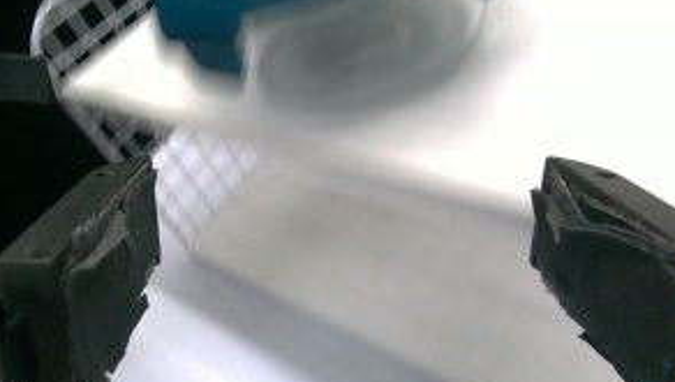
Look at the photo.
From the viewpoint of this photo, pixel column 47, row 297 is 6.2 cm away.
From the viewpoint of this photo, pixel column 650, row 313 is 7.3 cm away.
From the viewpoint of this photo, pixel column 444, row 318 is 35.1 cm away.
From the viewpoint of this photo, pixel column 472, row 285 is 36.1 cm away.
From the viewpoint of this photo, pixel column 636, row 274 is 7.4 cm away.
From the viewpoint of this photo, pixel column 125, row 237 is 7.8 cm away.
